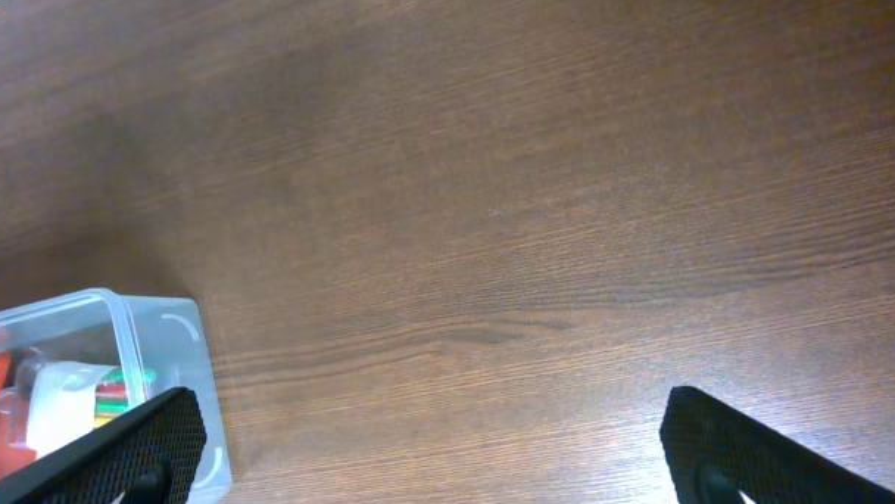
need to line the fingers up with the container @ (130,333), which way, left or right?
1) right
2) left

2) left

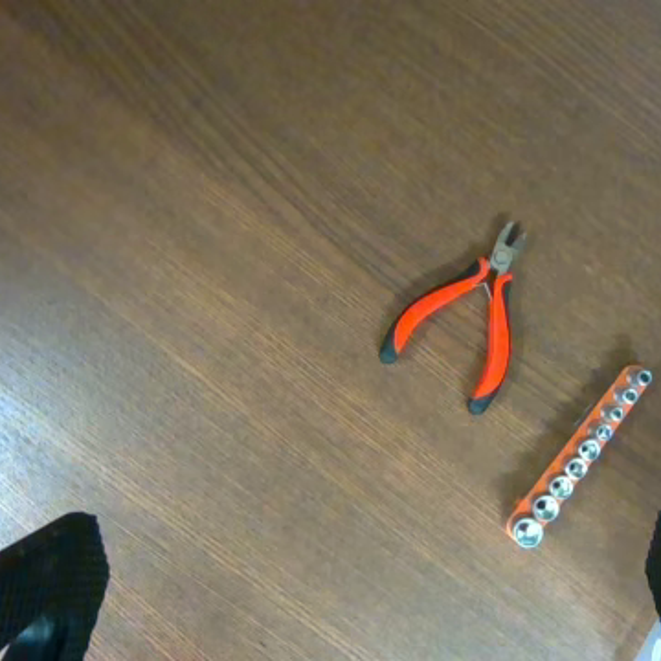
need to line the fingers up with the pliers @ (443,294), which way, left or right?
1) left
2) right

2) right

